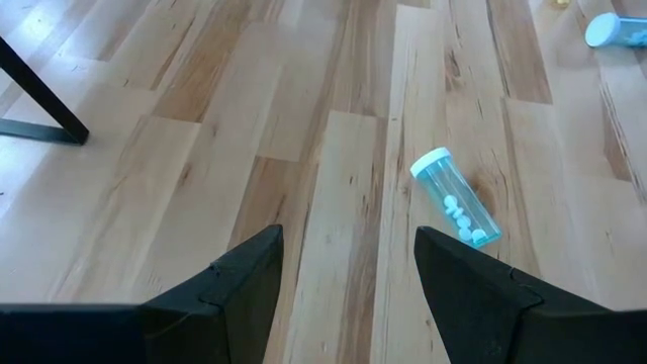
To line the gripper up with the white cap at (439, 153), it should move 59 mm to the right and 5 mm up.
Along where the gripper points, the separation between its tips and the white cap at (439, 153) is 98 mm.
